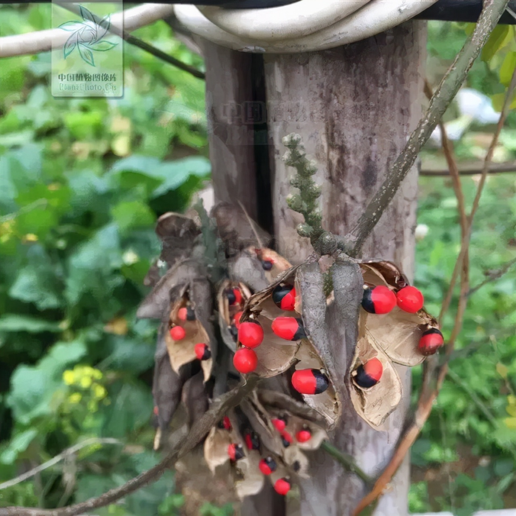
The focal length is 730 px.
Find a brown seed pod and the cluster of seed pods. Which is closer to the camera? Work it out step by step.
Brown seed pod: at (397, 320), depth ≈ 13.2 cm
Cluster of seed pods: at (264, 450), depth ≈ 17.4 cm
Depths: 13.2 < 17.4
Closer to the camera: brown seed pod
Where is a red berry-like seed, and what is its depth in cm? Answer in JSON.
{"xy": [309, 381], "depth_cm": 11.8}
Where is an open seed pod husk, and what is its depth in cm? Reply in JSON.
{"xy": [167, 386], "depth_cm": 17.0}
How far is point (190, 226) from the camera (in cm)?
16.6
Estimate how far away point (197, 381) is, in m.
0.17
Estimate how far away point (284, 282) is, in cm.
12.2
